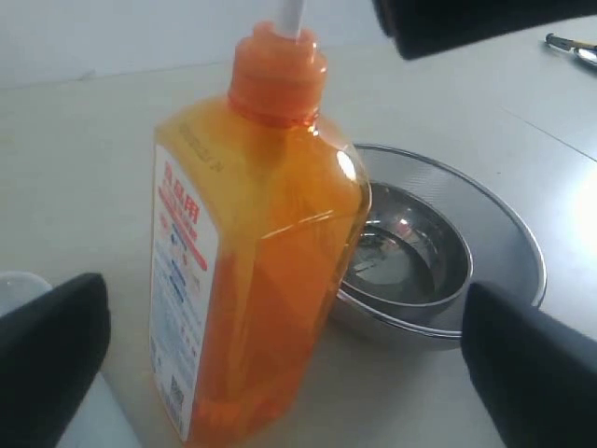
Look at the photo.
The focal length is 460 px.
Question: Depth estimate for the bottle near (x=262, y=243), please. I need it in cm. Leave out the unit.
Answer: 17.4

Question: How far is the bottle near (x=262, y=243) to pixel (x=546, y=232), in cm? Leave out the unit.
Answer: 46.0

Question: Which object, pixel (x=145, y=343) or pixel (x=280, y=230), has more distance to the camera?
Answer: pixel (x=145, y=343)

Question: How far apart, point to point, are pixel (x=175, y=232) and pixel (x=169, y=169), in cm? Leave out the unit.
Answer: 3.1

Question: i need the depth for pixel (x=169, y=169)
I need it in cm. Leave out the unit.
Answer: 19.0

